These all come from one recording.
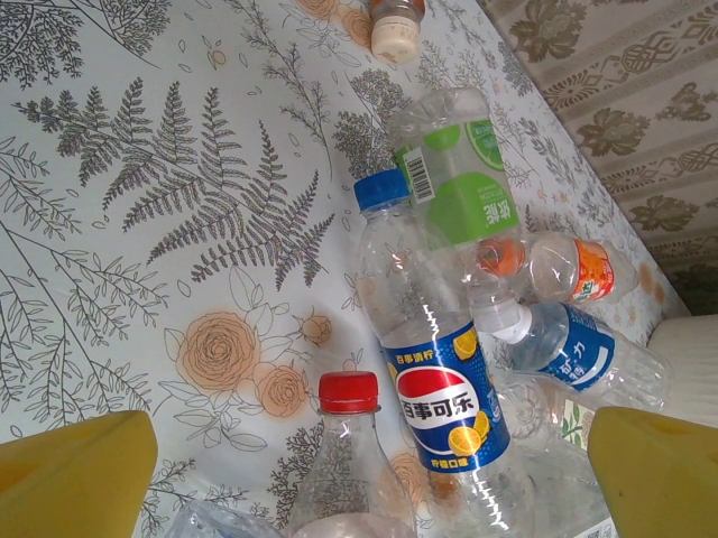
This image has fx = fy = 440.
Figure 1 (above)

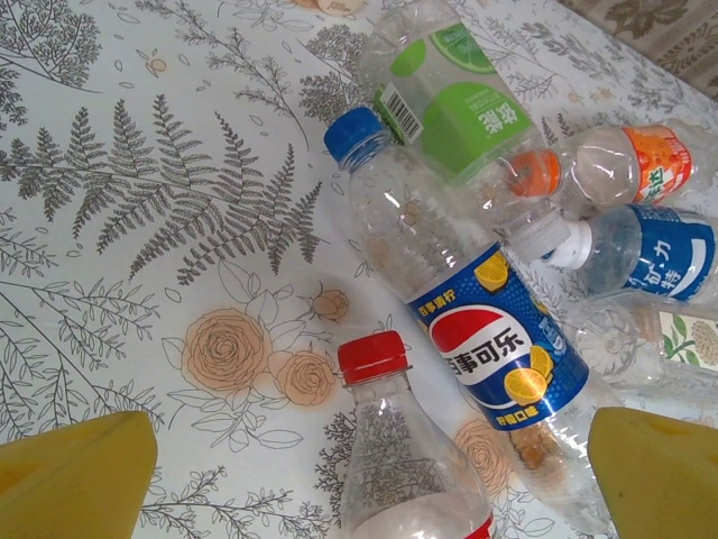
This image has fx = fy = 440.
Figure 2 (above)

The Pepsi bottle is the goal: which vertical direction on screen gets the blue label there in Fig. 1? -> Up.
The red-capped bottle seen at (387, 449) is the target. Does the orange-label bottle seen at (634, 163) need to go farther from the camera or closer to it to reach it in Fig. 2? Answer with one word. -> Closer.
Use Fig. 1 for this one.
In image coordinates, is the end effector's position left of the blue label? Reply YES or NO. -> YES.
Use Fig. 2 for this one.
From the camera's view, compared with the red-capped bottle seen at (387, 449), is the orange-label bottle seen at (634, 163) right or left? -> Right.
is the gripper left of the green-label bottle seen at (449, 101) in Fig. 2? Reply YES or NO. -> YES.
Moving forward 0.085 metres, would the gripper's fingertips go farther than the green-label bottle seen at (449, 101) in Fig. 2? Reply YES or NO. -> NO.
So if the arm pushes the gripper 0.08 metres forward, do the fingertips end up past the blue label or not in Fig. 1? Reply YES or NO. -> NO.
